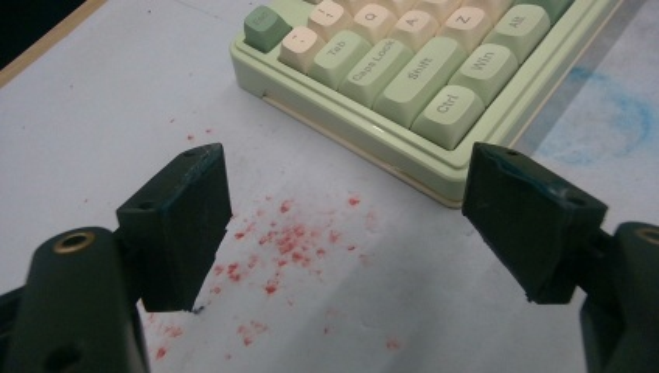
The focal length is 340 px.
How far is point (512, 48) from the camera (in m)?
0.13
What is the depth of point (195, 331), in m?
0.14
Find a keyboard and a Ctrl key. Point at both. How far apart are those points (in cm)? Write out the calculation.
Keyboard: pixel (417, 78), depth ≈ 13.0 cm
Ctrl key: pixel (449, 115), depth ≈ 11.9 cm
Offset across the image ≈ 1.9 cm
Depth offset = 13.0 - 11.9 = 1.1 cm
Straight-line distance = √(offset across the image² + depth offset²) = √(1.9² + 1.1²) = 2.2 cm
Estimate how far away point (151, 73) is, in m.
0.24
